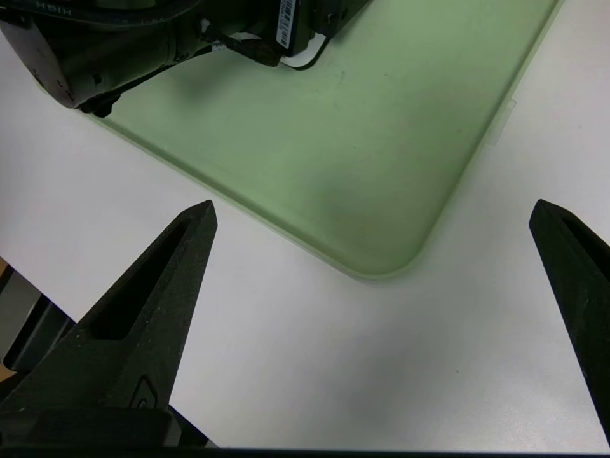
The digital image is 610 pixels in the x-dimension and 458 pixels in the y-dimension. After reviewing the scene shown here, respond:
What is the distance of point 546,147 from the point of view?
23.3cm

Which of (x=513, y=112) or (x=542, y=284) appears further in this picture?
(x=513, y=112)

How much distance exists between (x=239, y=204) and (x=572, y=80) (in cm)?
22.6

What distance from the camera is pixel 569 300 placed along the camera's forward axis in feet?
0.288

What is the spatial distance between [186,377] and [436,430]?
0.167 metres

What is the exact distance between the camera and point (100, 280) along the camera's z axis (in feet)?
1.079

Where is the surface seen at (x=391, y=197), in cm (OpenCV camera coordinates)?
(5.5, -2.0, 25.9)

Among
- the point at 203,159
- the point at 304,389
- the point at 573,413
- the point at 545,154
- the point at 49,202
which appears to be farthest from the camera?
the point at 49,202

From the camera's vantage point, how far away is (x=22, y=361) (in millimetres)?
495

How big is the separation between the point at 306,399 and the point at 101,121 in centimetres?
27.6

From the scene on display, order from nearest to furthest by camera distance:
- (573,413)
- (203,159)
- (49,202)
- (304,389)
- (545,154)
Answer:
1. (573,413)
2. (545,154)
3. (304,389)
4. (203,159)
5. (49,202)

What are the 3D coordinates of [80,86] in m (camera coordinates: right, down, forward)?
(-0.102, -0.065, 0.195)

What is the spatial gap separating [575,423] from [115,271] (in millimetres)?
319

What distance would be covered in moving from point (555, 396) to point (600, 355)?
0.547 feet

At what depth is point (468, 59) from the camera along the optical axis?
0.256 meters

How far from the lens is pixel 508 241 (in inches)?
9.11

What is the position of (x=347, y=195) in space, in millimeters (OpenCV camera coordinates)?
(28, -22, 269)

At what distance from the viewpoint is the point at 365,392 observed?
0.245 metres

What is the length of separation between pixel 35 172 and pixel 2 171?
4.1cm

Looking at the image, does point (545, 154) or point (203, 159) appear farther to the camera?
point (203, 159)

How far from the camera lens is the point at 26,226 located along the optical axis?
1.204 feet

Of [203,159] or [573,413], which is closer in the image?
[573,413]

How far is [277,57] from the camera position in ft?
0.856
